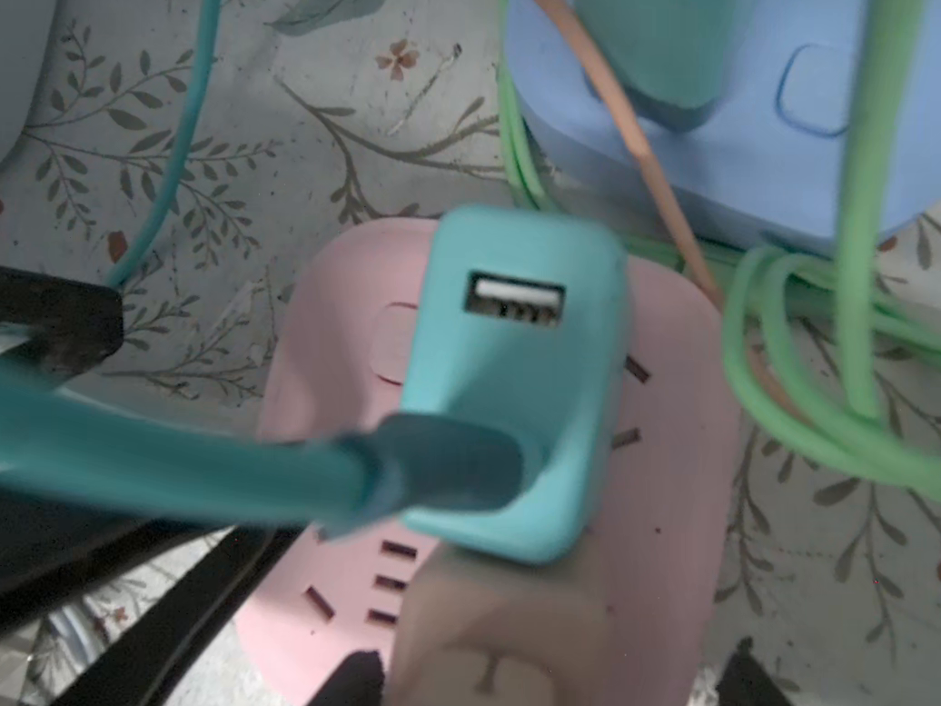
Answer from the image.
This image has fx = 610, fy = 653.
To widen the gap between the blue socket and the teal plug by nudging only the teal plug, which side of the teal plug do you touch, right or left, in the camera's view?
right

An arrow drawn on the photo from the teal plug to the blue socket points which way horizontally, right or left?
right

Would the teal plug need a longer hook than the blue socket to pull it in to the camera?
no

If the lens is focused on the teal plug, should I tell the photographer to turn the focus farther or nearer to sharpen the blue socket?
farther

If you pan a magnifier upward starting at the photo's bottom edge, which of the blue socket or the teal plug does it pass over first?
the teal plug

